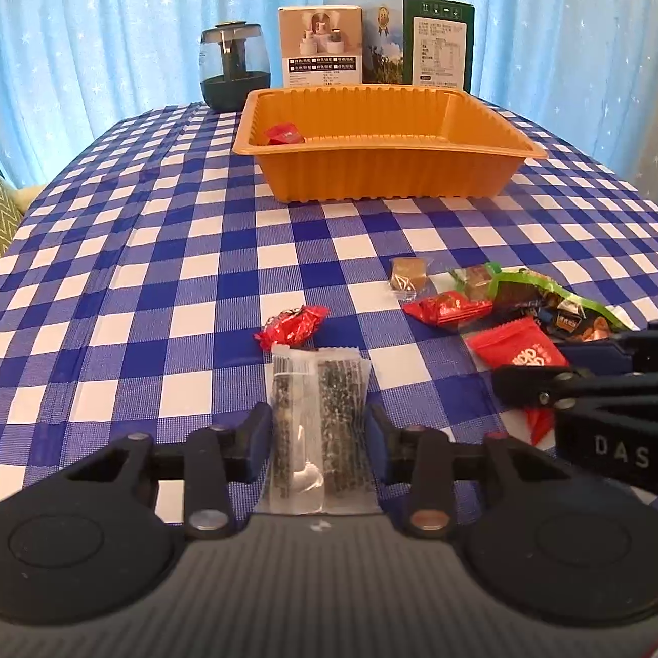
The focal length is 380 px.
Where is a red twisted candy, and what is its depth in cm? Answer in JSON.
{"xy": [292, 324], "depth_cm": 19.6}
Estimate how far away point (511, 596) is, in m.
0.038
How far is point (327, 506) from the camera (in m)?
0.123
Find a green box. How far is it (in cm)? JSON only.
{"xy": [437, 40], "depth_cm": 43.7}
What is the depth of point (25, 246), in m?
0.299
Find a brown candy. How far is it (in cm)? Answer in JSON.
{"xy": [408, 273], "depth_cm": 23.2}
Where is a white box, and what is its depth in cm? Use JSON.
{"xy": [321, 45], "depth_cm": 49.5}
